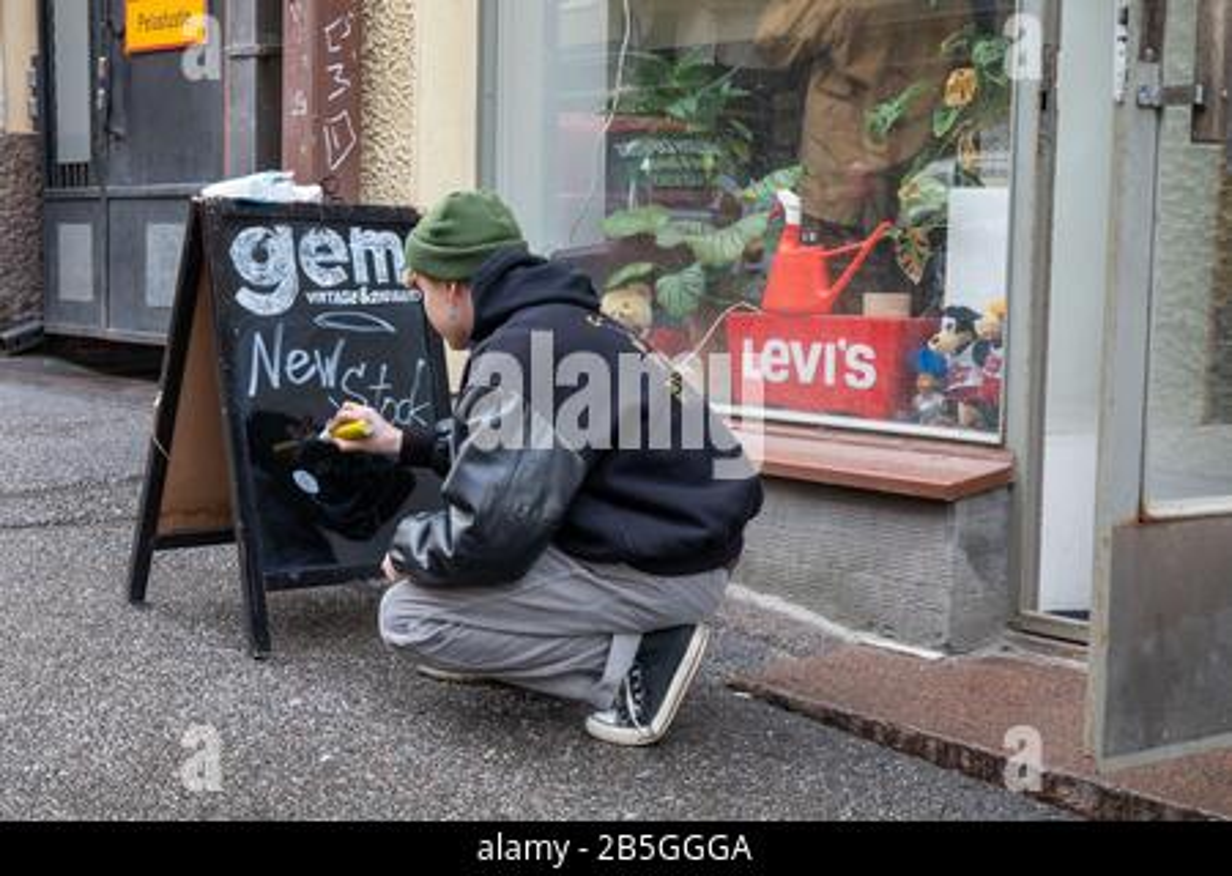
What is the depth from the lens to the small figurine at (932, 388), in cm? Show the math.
Edges: (930, 344), (928, 424)
True size across the view ≈ 23.2 cm
Apparent size = √((930 - 928)² + (424 - 344)²) = 80 px
Focal length ≈ 1600 px
Distance from the camera = focal length · true size / apparent size = 1600 · 23.2 / 80 = 464.0 cm
